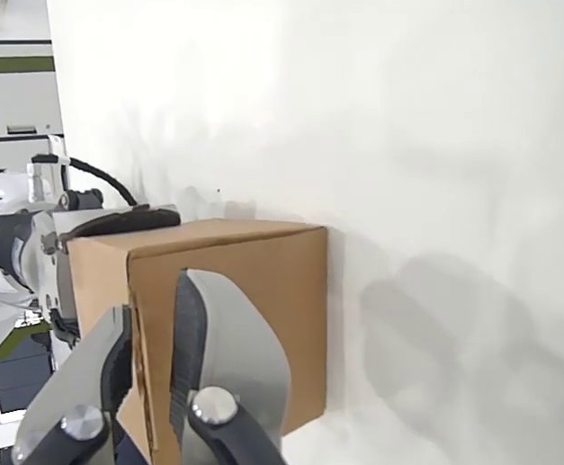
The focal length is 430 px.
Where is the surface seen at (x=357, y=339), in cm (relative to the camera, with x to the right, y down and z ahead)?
(2.7, 3.8, 16.3)

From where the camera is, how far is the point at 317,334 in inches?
6.88

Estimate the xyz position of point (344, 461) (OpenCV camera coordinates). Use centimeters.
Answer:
(2.7, 9.4, 17.7)

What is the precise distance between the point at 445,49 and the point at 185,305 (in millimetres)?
92

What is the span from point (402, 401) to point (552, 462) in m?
0.05

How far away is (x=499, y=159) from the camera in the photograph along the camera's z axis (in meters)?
0.12

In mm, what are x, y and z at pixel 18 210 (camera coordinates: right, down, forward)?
(-186, -21, 276)

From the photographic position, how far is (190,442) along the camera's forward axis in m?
0.08

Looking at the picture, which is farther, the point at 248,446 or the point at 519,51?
the point at 519,51

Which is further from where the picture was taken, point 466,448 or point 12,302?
point 12,302

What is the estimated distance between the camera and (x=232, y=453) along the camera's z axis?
2.83 inches

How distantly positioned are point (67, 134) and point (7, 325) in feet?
0.94

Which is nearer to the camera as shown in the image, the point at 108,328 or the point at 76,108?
the point at 108,328

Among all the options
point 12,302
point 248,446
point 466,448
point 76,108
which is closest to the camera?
point 248,446

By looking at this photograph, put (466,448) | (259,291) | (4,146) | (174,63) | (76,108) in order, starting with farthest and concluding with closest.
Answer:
1. (4,146)
2. (76,108)
3. (174,63)
4. (259,291)
5. (466,448)

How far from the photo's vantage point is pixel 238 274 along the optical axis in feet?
0.50

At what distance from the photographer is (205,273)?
10.9cm

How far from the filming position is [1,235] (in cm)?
26.0

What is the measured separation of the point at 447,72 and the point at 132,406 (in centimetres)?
14.3

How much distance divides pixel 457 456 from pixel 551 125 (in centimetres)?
9.2

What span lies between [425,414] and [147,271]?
3.93 inches

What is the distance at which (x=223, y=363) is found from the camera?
0.09 meters

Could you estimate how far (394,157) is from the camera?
0.465 ft
